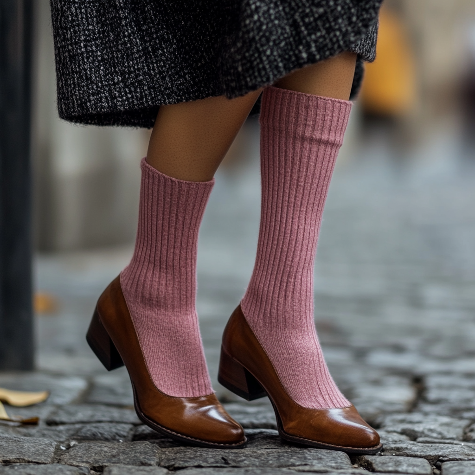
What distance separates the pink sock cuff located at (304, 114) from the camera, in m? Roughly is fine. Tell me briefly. Somewhere near 1.2 m.
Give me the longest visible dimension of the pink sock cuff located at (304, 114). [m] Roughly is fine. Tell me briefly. It comes to about 0.1 m.
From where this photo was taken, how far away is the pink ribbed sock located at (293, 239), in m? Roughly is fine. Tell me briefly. Around 1.2 m.
